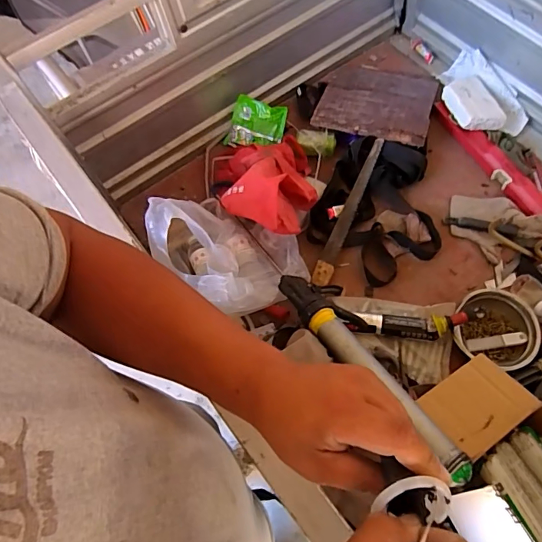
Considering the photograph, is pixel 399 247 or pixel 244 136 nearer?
pixel 399 247

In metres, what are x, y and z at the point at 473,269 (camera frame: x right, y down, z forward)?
(0.486, -0.003, 0.997)

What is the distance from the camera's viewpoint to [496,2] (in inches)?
43.65

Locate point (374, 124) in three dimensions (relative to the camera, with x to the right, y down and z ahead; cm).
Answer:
(27.5, -37.9, 113.6)

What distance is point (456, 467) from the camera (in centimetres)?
58.0

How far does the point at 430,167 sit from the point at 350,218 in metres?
0.296

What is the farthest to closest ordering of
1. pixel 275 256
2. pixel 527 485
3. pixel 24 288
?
pixel 275 256
pixel 527 485
pixel 24 288

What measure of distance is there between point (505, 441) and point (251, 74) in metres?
1.080

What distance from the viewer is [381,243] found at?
3.412 feet

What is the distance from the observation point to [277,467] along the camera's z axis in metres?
0.444

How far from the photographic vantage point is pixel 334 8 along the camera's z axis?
4.033ft

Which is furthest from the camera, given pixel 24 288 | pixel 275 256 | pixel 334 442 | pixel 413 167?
pixel 413 167

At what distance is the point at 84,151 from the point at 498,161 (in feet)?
3.375

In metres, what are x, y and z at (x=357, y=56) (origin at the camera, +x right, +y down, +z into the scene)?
(0.273, -0.658, 1.364)

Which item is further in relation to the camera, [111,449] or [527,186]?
[527,186]

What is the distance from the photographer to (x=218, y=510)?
1.166 ft

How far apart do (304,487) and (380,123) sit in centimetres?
96.6

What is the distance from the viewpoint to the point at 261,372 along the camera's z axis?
1.109 ft

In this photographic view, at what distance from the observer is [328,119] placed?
1.181m

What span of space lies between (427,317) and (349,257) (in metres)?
0.240

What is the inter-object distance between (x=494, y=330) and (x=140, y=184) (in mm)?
975

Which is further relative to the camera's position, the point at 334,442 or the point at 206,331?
the point at 206,331

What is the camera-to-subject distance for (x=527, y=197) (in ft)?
3.424
